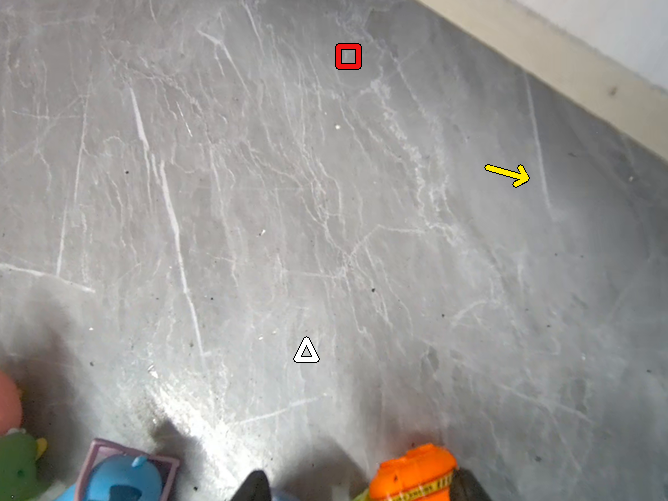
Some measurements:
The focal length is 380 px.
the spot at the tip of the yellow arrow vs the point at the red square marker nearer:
The spot at the tip of the yellow arrow.
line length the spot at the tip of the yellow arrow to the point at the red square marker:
0.090 metres.
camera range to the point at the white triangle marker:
0.148 metres.
